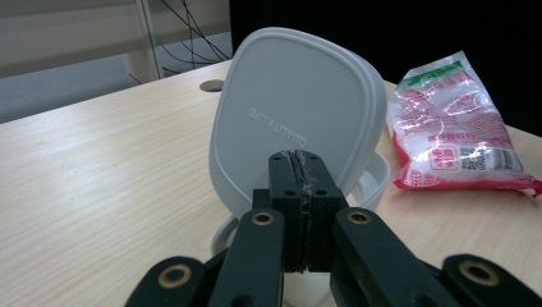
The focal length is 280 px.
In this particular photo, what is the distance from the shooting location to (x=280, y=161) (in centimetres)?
10.8

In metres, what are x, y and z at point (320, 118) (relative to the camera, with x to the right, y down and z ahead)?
(0.020, -0.014, 0.113)

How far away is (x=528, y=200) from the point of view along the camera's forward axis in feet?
0.932

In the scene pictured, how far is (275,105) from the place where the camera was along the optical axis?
129mm

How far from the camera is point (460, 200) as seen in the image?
0.923ft

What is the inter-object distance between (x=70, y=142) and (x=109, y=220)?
152mm

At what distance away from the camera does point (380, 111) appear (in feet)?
0.331

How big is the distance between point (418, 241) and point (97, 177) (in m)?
0.323

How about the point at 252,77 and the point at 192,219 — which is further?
the point at 192,219

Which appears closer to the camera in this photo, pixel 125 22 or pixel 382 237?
pixel 382 237

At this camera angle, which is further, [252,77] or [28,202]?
[28,202]

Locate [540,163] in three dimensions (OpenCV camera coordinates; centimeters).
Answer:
(32.3, 1.1, 33.1)

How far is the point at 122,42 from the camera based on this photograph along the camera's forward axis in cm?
141.8

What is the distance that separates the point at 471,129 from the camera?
28.7 centimetres

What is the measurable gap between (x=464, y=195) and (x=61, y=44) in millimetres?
1610

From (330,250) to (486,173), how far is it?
25.9 cm

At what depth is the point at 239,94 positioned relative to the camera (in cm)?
14.5
